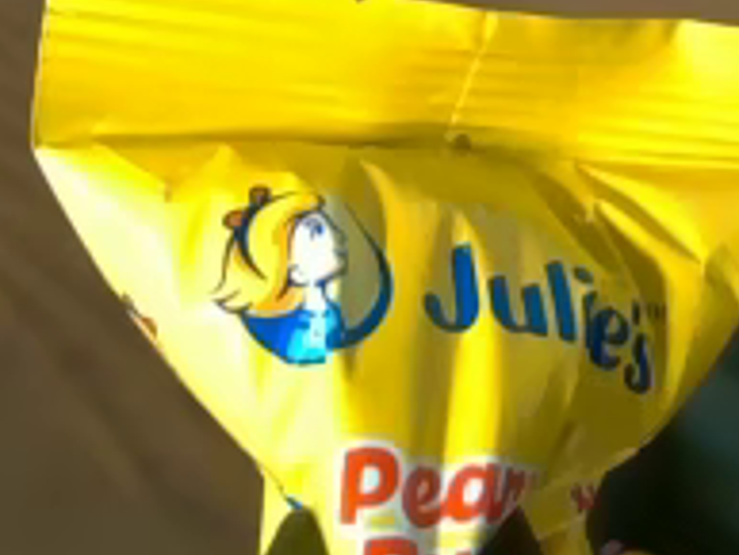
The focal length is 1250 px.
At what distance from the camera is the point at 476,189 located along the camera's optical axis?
0.303ft

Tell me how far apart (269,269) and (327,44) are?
2.1 centimetres

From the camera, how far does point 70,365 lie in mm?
323

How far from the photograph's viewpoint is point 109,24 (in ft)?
0.31

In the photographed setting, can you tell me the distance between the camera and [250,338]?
8.7 centimetres

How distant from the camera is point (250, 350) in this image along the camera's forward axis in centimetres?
8.7

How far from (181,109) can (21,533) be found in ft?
0.78

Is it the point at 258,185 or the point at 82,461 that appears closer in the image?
the point at 258,185

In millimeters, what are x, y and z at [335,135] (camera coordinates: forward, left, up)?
(98, 3, 11)

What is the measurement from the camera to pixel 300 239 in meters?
0.09

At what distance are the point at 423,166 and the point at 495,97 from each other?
0.01m

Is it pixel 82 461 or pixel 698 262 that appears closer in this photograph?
pixel 698 262

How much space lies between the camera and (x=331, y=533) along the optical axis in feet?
0.26

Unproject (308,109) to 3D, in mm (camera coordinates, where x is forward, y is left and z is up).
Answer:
(98, 5, 13)

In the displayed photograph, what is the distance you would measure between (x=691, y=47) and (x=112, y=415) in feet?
0.77

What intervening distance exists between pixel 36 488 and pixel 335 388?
24.8cm

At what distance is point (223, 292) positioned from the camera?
3.48 inches

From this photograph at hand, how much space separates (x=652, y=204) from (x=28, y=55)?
308mm

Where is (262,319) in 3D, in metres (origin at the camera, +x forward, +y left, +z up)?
(0.086, 0.007, -0.003)

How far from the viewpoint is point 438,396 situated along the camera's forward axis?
83 millimetres

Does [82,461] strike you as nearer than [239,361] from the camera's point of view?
No
